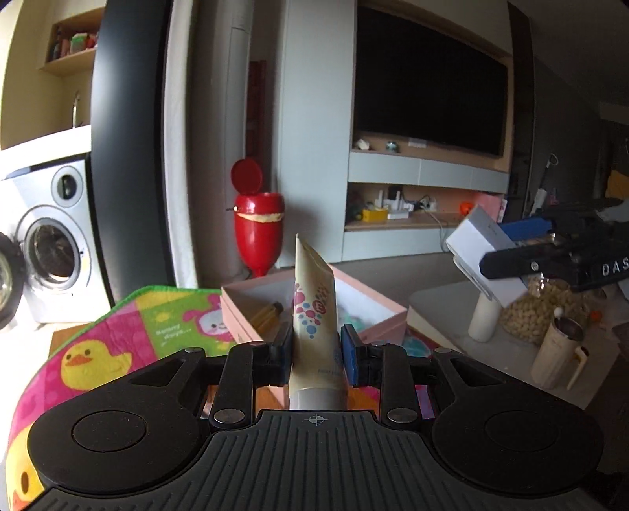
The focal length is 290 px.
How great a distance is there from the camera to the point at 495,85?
2.034m

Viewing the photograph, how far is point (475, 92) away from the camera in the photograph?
199.0 centimetres

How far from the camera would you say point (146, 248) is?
1185mm

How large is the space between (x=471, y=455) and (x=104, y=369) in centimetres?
44.1

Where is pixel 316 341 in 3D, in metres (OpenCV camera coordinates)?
(0.000, 0.038, 0.132)

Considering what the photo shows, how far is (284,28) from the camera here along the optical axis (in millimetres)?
1361

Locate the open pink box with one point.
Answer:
(389, 315)

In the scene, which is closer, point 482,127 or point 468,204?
point 482,127

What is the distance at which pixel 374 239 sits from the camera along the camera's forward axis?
208.9 cm

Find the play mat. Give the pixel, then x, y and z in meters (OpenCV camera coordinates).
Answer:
(118, 338), at (-0.316, 0.128, 0.383)

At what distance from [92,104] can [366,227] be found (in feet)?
6.027

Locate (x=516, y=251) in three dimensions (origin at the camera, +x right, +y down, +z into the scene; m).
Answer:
(0.121, -0.004, 0.147)

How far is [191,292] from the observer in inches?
20.71

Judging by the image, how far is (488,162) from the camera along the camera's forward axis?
7.780 feet

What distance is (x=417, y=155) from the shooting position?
2.123 meters

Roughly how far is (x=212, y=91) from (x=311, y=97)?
0.622 meters

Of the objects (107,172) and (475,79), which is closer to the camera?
(107,172)

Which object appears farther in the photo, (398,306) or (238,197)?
(238,197)

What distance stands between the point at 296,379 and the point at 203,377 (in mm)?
44
